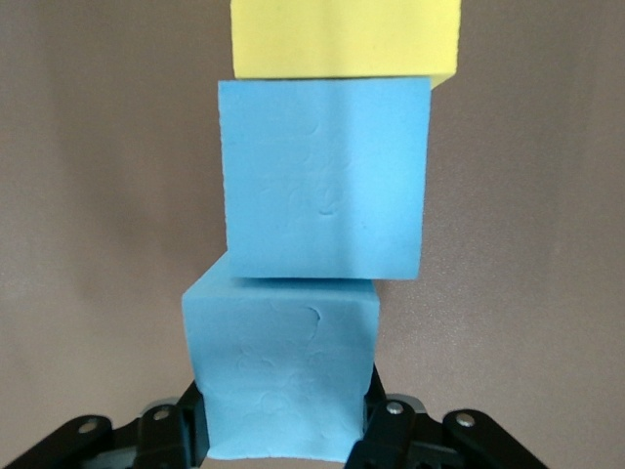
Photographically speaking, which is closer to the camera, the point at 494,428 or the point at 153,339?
the point at 494,428

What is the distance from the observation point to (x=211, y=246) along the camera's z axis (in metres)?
0.184

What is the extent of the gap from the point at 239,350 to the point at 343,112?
0.261 feet

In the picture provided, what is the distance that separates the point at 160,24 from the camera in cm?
16.3

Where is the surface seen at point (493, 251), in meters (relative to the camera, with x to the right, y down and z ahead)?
(0.083, 0.007, 0.175)

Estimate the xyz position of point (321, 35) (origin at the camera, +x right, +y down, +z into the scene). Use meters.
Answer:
(0.002, -0.056, 0.105)

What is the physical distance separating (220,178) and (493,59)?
0.424ft

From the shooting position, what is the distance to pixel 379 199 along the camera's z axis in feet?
0.376

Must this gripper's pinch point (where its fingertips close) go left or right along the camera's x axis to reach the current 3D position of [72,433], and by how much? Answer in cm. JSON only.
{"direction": "left", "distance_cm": 5.5}

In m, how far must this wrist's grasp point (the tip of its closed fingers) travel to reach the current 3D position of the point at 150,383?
0.091

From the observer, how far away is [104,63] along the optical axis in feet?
0.553

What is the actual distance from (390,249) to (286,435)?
0.234 ft

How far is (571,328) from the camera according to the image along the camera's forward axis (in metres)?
0.181

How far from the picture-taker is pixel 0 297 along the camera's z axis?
0.199m

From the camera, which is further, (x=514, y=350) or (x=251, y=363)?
(x=514, y=350)

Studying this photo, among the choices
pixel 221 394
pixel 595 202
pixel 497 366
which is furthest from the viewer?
pixel 497 366

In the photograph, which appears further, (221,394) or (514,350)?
(514,350)

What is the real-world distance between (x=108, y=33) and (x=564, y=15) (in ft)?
0.633

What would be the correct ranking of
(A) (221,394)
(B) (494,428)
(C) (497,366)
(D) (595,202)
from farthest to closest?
(C) (497,366)
(D) (595,202)
(A) (221,394)
(B) (494,428)

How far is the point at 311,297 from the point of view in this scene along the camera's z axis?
115 millimetres

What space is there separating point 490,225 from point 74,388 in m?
0.235

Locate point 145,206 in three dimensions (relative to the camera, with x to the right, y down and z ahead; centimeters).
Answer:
(-8.2, -1.4, 18.2)

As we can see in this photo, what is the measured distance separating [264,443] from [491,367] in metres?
0.123

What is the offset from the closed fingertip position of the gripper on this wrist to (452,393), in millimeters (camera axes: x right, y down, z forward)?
(82, 21, 30)

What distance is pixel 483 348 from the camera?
0.613 ft

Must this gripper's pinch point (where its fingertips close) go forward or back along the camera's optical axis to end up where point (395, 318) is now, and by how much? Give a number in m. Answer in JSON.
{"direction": "forward", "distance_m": 0.023}

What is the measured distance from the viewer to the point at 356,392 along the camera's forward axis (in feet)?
0.400
